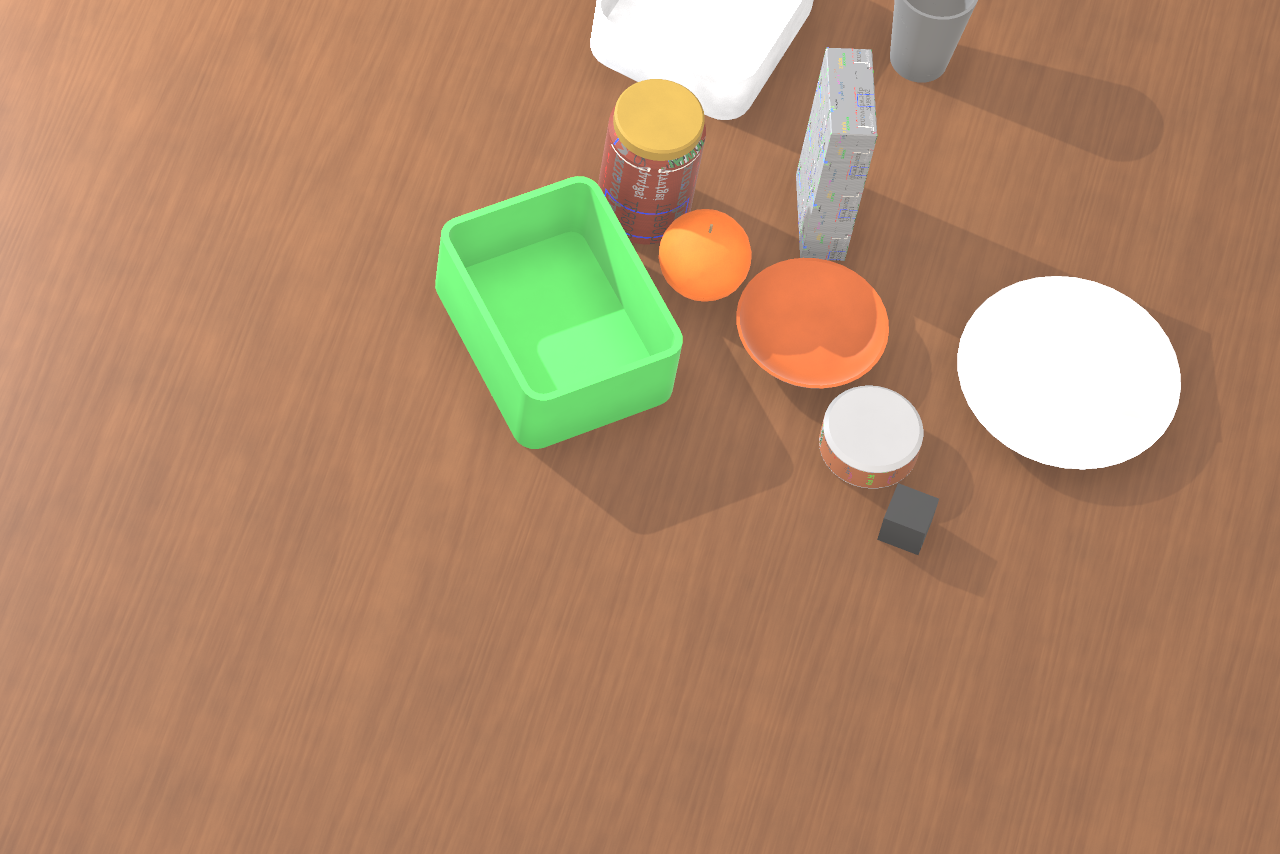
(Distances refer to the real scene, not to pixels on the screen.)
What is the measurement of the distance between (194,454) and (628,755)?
1.463 feet

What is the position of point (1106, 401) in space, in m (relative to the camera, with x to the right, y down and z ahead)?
(0.399, -0.022, 3.792)

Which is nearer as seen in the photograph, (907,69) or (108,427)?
(108,427)

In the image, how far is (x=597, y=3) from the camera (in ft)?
12.742

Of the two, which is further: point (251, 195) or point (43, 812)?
point (251, 195)

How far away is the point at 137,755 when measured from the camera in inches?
139.01

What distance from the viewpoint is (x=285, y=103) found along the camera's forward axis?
3867mm

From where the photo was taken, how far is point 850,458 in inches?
145.67

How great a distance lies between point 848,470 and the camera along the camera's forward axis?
3.708 m

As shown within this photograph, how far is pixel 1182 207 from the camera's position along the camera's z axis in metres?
3.909

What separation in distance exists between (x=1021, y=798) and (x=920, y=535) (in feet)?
0.783

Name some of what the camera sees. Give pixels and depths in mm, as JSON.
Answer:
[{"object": "can", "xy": [871, 437], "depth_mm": 3712}, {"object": "bowl", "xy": [812, 323], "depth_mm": 3802}]

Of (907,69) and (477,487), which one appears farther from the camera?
(907,69)

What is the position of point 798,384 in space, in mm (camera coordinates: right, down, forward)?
(134, -36, 3739)

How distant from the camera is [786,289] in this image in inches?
149.94

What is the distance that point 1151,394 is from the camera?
3790 millimetres

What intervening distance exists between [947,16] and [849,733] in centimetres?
70.5

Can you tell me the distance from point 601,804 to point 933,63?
2.561ft
